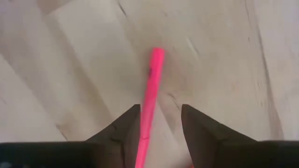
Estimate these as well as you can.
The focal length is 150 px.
Which side of the fingers is the thin plastic stick seen at [150, 100] on, and how far over? Use a full sentence.
Answer:
The lateral move that lines the hand up with the thin plastic stick seen at [150, 100] is 0.3 inches left.
What distance along the pointing axis separates the jaws from the thin plastic stick seen at [150, 100]? Use a full sentence.
Answer:
Along where the gripper points, the separation between its tips and the thin plastic stick seen at [150, 100] is 0.7 inches.
